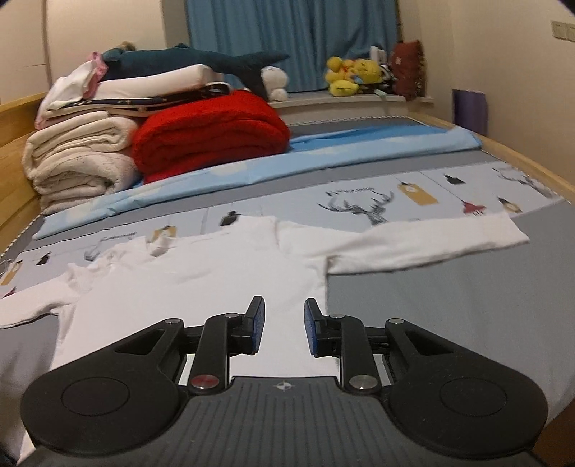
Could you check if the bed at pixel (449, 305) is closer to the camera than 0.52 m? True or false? true
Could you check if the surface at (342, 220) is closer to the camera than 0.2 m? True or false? false
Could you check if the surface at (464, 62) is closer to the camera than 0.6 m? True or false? false
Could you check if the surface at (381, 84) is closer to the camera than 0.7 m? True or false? false
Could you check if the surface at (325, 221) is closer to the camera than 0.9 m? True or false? true
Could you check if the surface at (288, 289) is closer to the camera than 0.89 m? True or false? true
